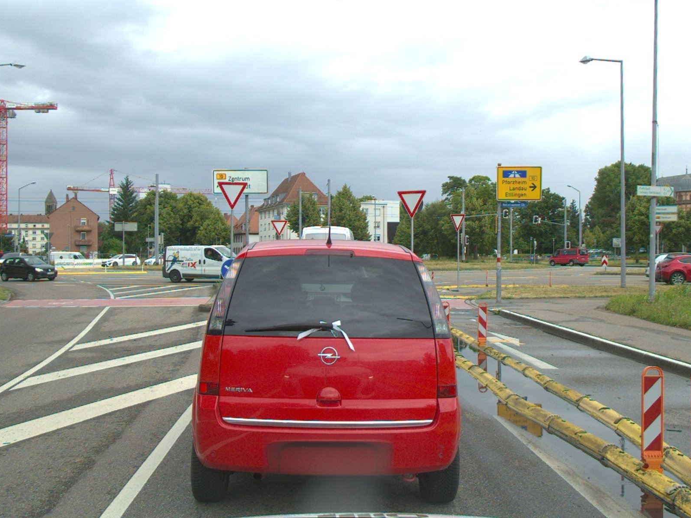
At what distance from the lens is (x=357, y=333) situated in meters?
3.94

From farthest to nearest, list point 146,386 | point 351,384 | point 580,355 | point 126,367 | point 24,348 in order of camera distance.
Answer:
point 24,348 → point 580,355 → point 126,367 → point 146,386 → point 351,384

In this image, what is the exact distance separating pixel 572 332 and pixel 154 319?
378 inches

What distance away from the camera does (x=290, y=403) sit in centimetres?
383

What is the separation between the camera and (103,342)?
41.5 feet

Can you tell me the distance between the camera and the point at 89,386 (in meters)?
8.27

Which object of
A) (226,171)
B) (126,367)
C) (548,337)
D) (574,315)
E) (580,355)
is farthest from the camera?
(226,171)

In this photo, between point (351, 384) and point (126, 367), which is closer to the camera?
point (351, 384)

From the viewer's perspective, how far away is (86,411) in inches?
271

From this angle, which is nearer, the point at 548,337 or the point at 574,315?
the point at 548,337

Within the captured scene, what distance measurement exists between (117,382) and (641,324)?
11.0m

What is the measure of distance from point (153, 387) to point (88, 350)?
417cm

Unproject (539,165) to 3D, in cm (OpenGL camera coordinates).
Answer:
(655, 302, -2364)

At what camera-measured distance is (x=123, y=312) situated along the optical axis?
64.6ft

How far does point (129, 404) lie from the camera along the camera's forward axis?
23.3 feet

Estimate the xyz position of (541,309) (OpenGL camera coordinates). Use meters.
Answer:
(5.40, -1.33, -19.32)

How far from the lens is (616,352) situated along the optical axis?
465 inches

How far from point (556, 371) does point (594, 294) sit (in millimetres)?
17945

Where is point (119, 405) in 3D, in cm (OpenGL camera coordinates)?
(-230, -141, -706)

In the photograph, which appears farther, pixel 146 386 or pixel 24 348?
pixel 24 348

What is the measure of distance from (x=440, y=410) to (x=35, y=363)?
8.26m

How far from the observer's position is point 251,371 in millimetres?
3901

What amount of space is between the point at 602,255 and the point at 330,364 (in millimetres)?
47079
